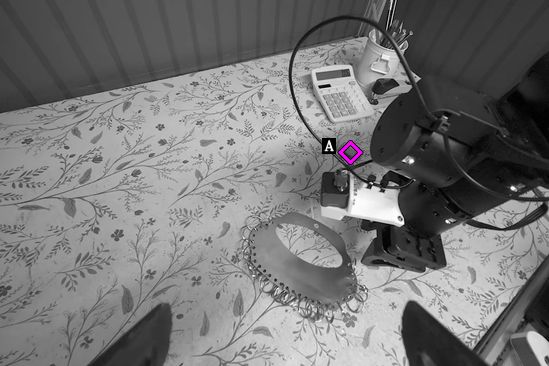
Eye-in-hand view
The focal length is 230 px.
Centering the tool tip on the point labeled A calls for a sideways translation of fourteen centimetres to the right.
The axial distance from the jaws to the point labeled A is thirty-nine centimetres.
